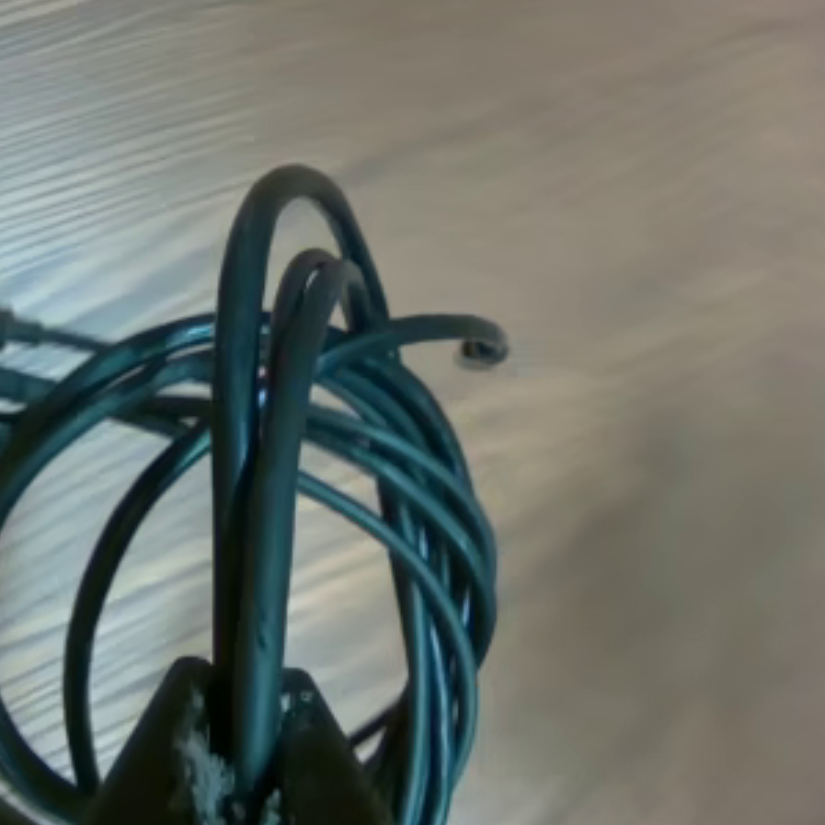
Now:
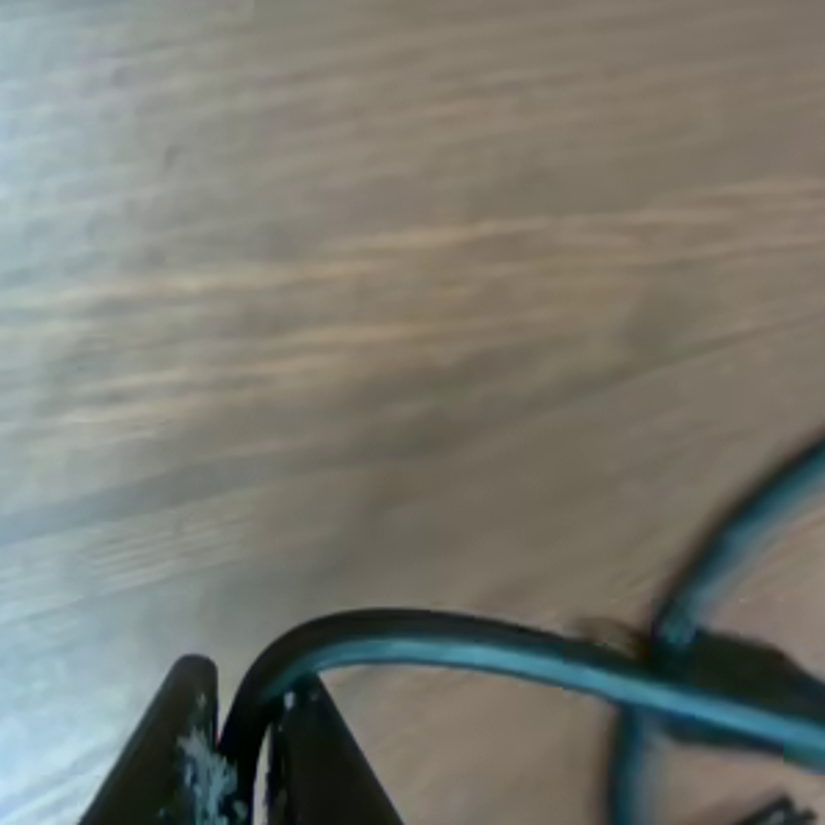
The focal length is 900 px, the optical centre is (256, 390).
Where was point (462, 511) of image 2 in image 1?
[533, 679]
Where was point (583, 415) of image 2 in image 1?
[623, 547]
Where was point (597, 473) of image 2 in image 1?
[661, 598]
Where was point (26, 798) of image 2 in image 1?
out of view
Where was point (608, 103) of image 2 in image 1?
[529, 268]
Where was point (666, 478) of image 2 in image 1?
[740, 580]
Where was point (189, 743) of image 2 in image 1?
on the gripper
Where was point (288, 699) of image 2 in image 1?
on the gripper
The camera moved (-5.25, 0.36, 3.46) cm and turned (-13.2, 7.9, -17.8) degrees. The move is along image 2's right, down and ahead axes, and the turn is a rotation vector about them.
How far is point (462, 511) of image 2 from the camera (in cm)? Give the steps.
In image 1: (533, 679)
Lens distortion: small
Without the rotation = (533, 679) rotated by (13.2, -7.9, 17.8) degrees = (330, 507)
Parallax in x = 330 − 462 = -132 px
Pixels from centre = 330 − 256 = 74 px
Depth = (focal length × move right − pixels from centre × move ahead) ÷ parallax = (900 × (-5.25) − 74 × 3.46) ÷ (-132) = (-4725 − 256.04) ÷ (-132) = -4981.04 ÷ (-132) = 37.7 cm
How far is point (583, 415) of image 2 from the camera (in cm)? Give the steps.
In image 1: (623, 547)
Lens distortion: small
Without the rotation = (623, 547) rotated by (13.2, -7.9, 17.8) degrees = (450, 418)
Parallax in x = 450 − 583 = -133 px
Pixels from centre = 450 − 256 = 194 px
Depth = (focal length × move right − pixels from centre × move ahead) ÷ parallax = (900 × (-5.25) − 194 × 3.46) ÷ (-133) = (-4725 − 671.24) ÷ (-133) = -5396.24 ÷ (-133) = 40.6 cm
